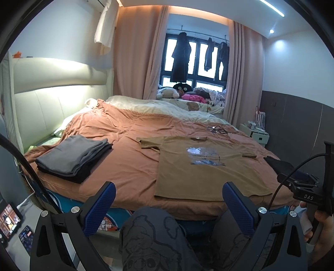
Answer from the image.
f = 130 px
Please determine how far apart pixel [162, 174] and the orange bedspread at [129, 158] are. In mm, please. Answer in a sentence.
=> distance from pixel [162, 174] to the orange bedspread at [129, 158] is roughly 196mm
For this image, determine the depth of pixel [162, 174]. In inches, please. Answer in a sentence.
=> Pixel [162, 174] sits 19.7in from the camera.
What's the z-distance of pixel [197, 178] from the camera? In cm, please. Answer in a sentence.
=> The estimated depth of pixel [197, 178] from the camera is 49.2cm.
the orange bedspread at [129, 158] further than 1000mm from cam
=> No.
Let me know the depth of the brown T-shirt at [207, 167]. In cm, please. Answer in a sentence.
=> The estimated depth of the brown T-shirt at [207, 167] from the camera is 57.7cm.
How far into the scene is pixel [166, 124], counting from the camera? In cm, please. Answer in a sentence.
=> The estimated depth of pixel [166, 124] from the camera is 122.1cm.
